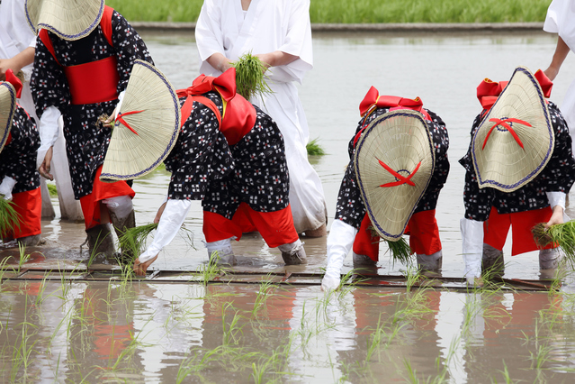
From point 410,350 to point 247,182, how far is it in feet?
8.63

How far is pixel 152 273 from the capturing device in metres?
8.35

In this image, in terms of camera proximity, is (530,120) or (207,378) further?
(530,120)

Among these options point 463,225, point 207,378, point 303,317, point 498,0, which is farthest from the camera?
point 498,0

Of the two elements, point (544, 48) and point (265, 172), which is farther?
point (544, 48)

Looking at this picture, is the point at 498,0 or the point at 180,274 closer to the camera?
the point at 180,274

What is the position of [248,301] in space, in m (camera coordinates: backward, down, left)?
(-7.40, 0.50, 0.18)

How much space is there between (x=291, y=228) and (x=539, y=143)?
1902 millimetres

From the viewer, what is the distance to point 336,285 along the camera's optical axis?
24.8 feet

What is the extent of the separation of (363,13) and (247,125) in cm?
3288

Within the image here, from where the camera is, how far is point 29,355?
19.8 ft

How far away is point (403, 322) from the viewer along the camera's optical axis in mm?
6738

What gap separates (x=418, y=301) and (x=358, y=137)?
3.21 feet

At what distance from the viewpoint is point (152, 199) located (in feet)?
38.8

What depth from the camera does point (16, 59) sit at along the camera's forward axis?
9977 mm

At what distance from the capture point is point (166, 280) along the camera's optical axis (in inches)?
318

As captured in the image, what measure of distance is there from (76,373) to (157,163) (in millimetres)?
1995

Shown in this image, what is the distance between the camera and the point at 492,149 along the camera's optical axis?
7.38m

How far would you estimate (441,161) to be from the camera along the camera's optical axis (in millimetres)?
7875

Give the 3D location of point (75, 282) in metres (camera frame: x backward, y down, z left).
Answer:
(-8.06, 0.45, 1.07)

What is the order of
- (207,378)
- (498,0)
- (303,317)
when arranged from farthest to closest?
(498,0) > (303,317) > (207,378)

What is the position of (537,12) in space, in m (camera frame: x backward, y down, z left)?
(-39.97, -4.47, -6.23)

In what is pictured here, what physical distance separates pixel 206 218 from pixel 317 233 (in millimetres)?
1431
